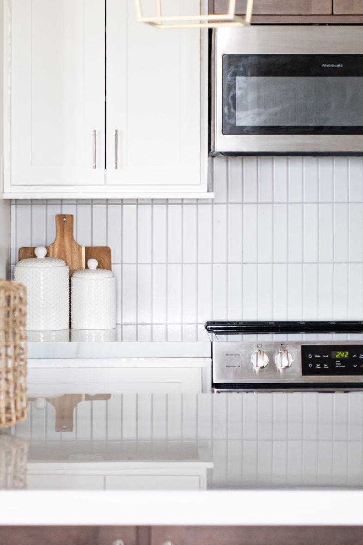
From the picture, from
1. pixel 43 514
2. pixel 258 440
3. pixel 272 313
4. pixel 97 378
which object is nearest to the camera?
pixel 43 514

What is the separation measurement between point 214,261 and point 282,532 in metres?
1.96

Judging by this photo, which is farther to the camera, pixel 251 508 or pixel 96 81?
pixel 96 81

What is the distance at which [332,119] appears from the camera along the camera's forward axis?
10.4ft

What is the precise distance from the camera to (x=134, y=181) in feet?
10.7

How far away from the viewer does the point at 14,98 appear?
10.6 feet

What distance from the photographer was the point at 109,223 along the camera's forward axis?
357 centimetres

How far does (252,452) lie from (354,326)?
5.35 feet

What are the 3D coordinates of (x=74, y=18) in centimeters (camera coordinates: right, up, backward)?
(-36, 86, -321)

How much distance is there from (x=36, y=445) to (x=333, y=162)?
86.0 inches

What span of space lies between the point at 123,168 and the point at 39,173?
287 millimetres

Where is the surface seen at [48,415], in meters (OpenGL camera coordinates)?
(-0.27, -0.29, -1.94)

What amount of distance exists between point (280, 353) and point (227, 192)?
778 mm

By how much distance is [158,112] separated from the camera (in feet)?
10.6

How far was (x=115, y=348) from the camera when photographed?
3.08 metres

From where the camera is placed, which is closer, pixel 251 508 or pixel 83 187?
pixel 251 508

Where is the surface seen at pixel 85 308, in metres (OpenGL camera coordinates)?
(-0.34, -0.13, -3.36)

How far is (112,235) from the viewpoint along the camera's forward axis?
3.57m

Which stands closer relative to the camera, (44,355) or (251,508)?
(251,508)

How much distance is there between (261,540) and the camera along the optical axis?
1700 millimetres

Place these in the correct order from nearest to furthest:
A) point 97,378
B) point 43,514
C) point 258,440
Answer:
1. point 43,514
2. point 258,440
3. point 97,378

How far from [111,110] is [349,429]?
1715 mm

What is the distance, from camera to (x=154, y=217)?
3.58m
